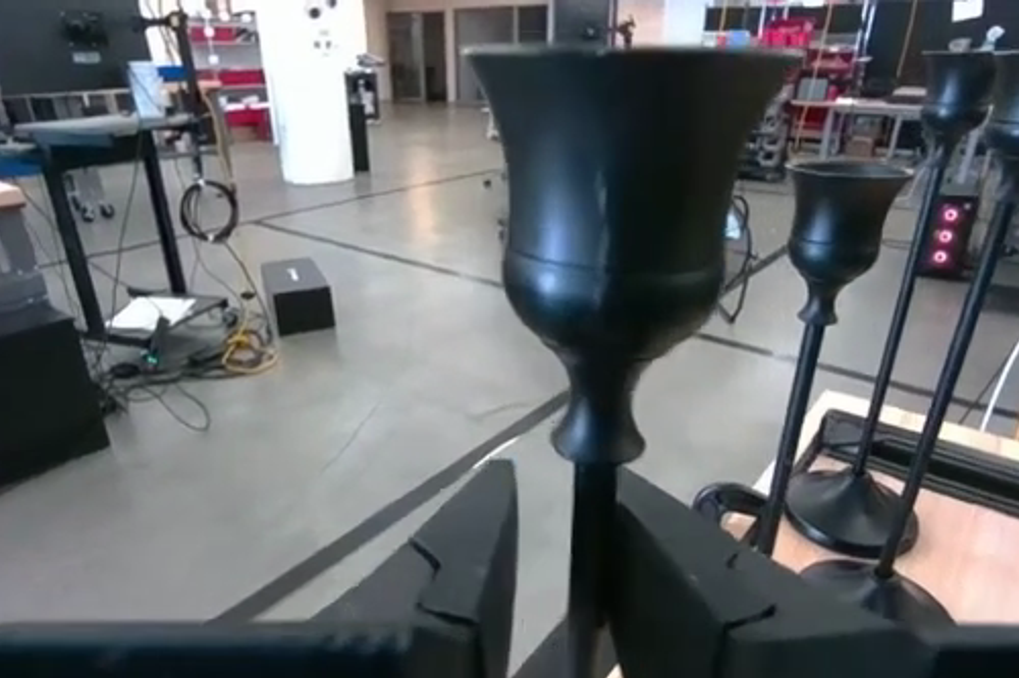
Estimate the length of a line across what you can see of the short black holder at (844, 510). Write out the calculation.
Physical span ≈ 23.1 cm
Edge pixels: (829, 547), (986, 52)
Span in the image = √((986 − 829)² + (547 − 52)²) = 519 px
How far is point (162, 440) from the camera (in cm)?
229.5
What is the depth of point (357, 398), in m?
2.56
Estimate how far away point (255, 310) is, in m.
3.25
